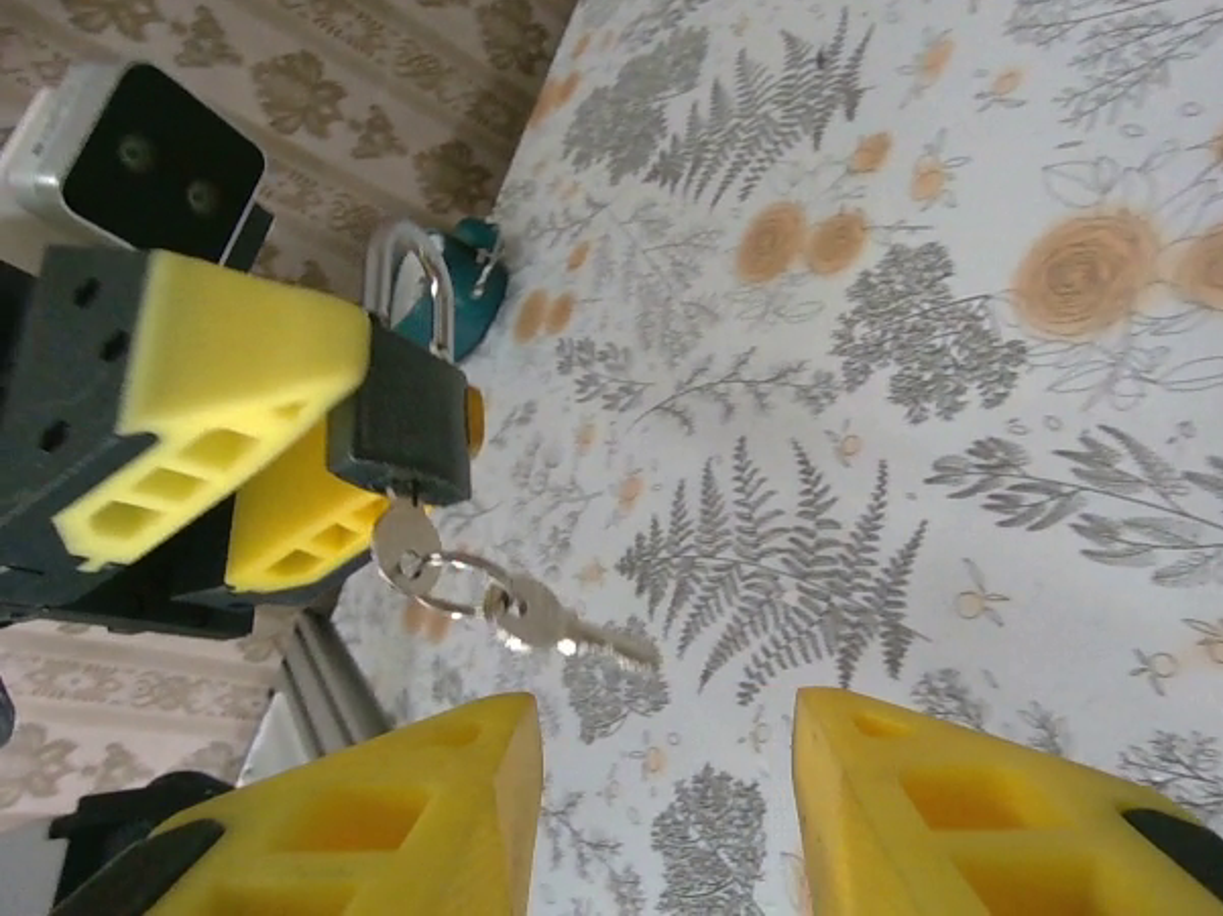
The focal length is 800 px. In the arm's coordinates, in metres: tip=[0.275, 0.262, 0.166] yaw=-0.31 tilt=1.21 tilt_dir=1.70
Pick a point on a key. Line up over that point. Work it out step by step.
Key: pixel (414, 538)
Spot straight below the gripper: (1169, 817)
Gap right in the image ≈ -0.056 m
Gap up in the image ≈ 0.041 m
Image right, in the arm's axes = (cos(yaw), sin(yaw)) = (cos(-0.31), sin(-0.31)) = (0.952, -0.305)
Image up, in the arm's axes = (-sin(yaw), cos(yaw)) = (0.305, 0.952)
Move = gap right × image right + gap up × image up = -0.056 × (0.952, -0.305) + 0.041 × (0.305, 0.952) = (-0.041, 0.056) m
Target = tip + move = (0.275, 0.262) + (-0.041, 0.056) = (0.234, 0.318) m
Distance to move = √((-0.041)² + 0.056²) = 0.069 m
Already lined up (within 0.02 m)? 0.069 ≥ 0.02, so no
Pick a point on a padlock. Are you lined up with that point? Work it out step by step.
Padlock: pixel (403, 424)
Spot straight below the gripper: (1169, 817)
Gap right in the image ≈ -0.051 m
Gap up in the image ≈ 0.059 m
Image right, in the arm's axes = (cos(yaw), sin(yaw)) = (cos(-0.31), sin(-0.31)) = (0.952, -0.305)
Image up, in the arm's axes = (-sin(yaw), cos(yaw)) = (0.305, 0.952)
Move = gap right × image right + gap up × image up = -0.051 × (0.952, -0.305) + 0.059 × (0.305, 0.952) = (-0.031, 0.072) m
Target = tip + move = (0.275, 0.262) + (-0.031, 0.072) = (0.244, 0.334) m
Distance to move = √((-0.031)² + 0.072²) = 0.078 m
Lined up (within 0.02 m)? 0.078 ≥ 0.02, so no
